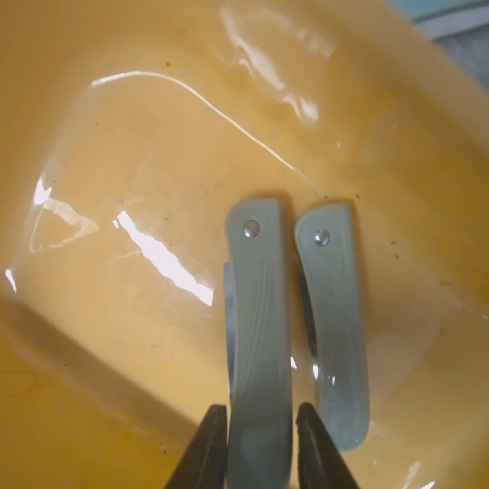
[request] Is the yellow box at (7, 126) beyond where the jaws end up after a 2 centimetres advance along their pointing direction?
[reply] Yes
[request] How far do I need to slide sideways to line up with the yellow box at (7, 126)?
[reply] Left by 0.086 metres
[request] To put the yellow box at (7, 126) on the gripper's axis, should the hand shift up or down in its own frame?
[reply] Up
